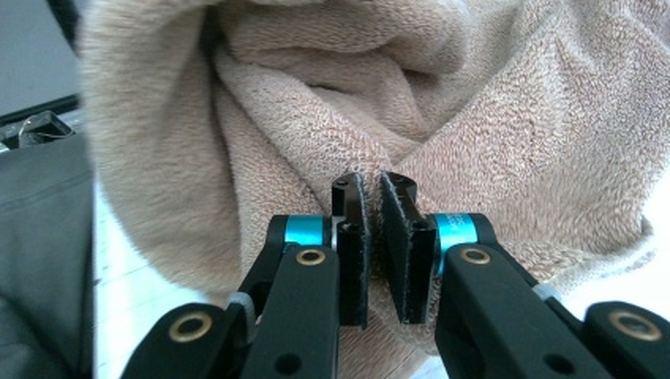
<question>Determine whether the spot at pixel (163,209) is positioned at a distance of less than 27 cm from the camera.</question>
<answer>Yes</answer>
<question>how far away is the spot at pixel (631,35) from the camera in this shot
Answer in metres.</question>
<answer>Depth: 0.165 m.</answer>
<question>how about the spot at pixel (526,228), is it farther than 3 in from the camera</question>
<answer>Yes</answer>
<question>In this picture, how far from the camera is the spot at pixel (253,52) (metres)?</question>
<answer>The spot at pixel (253,52) sits about 0.137 m away.</answer>
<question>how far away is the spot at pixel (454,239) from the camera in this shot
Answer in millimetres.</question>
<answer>Its depth is about 82 mm.</answer>
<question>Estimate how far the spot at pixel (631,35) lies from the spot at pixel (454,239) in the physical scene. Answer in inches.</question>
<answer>My estimate is 6.5 in.</answer>
